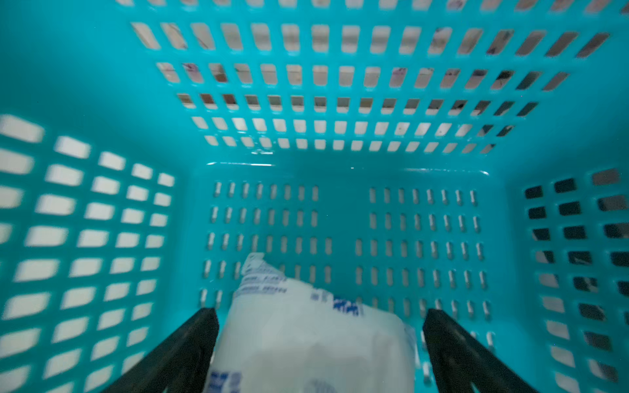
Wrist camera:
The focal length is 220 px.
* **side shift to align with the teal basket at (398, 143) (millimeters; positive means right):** 46
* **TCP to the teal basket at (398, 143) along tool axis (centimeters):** 6.4
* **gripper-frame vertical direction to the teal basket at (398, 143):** up
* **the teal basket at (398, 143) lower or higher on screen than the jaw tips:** higher
